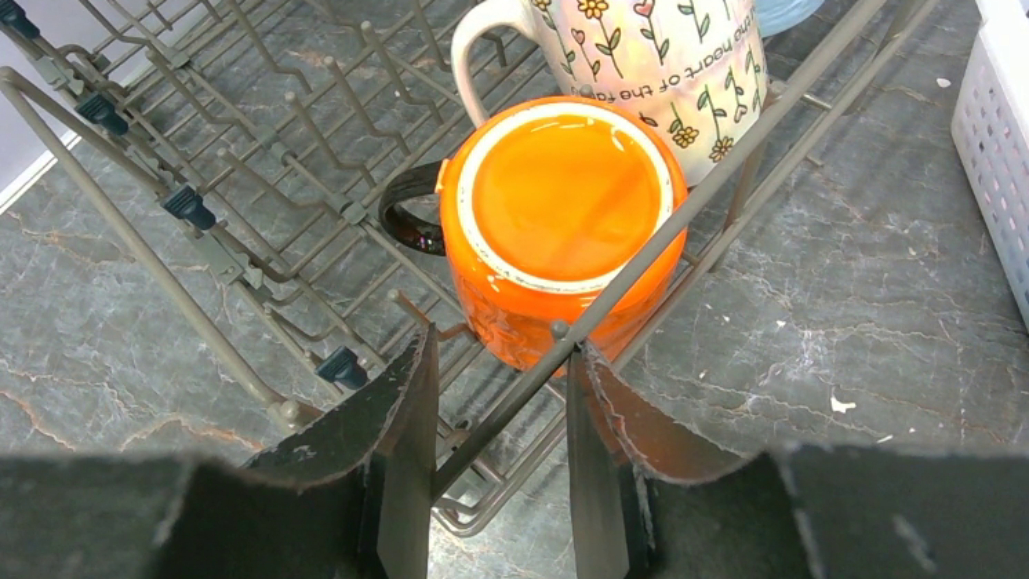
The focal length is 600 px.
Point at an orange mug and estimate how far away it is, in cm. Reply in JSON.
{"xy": [559, 186], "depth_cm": 20.4}
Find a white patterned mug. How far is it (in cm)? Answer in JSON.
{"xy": [636, 14], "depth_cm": 21.3}
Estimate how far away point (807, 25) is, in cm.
35.7
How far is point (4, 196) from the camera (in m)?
0.417
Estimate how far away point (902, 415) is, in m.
0.271
